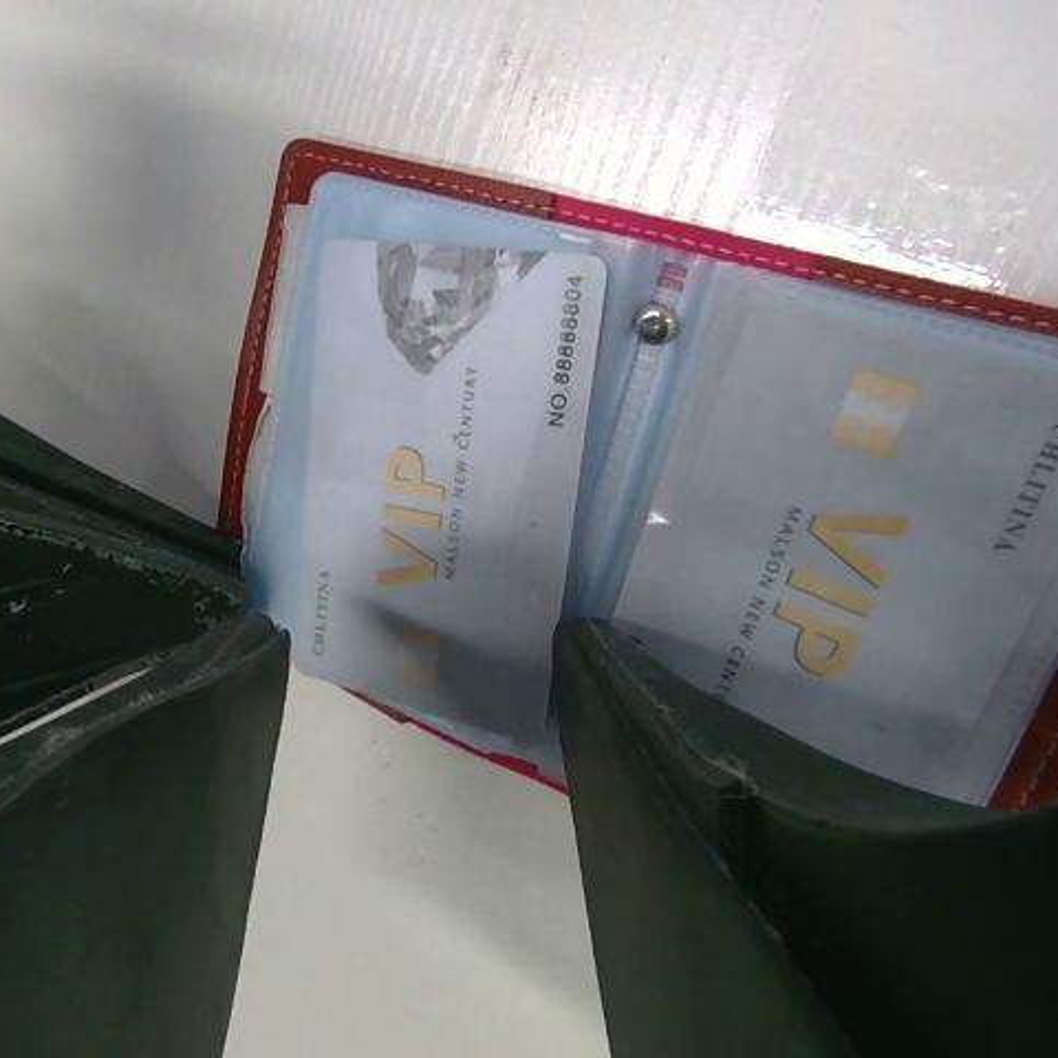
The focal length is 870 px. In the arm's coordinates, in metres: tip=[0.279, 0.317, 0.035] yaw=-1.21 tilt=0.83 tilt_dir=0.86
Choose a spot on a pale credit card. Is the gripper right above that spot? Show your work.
Pale credit card: at (455, 351)
Where the gripper would land: (452, 620)
Gap right in the image ≈ 0.000 m
Gap up in the image ≈ 0.049 m
Image right, in the arm's axes = (cos(yaw), sin(yaw)) = (cos(-1.21), sin(-1.21)) = (0.353, -0.936)
Image up, in the arm's axes = (-sin(yaw), cos(yaw)) = (0.936, 0.353)
Move = gap right · image right + gap up · image up = 0.000 · (0.353, -0.936) + 0.049 · (0.936, 0.353) = (0.046, 0.017) m
Goal = tip + move = (0.279, 0.317) + (0.046, 0.017) = (0.325, 0.334) m
Length of the move = √(0.046² + 0.017²) = 0.049 m
Lined up (within 0.02 m)? 0.049 ≥ 0.02, so no
